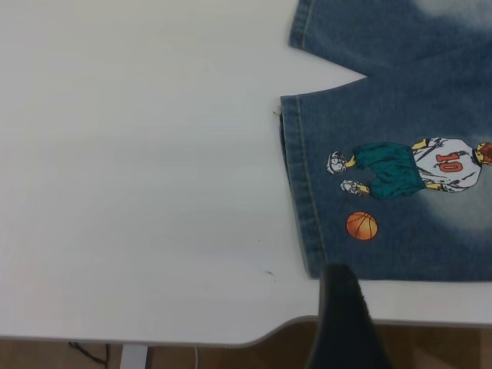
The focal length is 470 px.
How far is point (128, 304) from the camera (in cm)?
41.7
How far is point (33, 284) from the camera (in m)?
0.427
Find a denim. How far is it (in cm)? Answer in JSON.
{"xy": [424, 58], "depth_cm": 51.4}
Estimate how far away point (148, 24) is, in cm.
59.1
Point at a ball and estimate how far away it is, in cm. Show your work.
Pixel: (361, 224)
Endpoints: (347, 226), (377, 226)
Span in pixels = 377 − 347 = 30 px
Actual span ≈ 2.7 cm
Depth = focal length × actual span / span in pixels = 470 × 2.7 / 30 = 42.3 cm
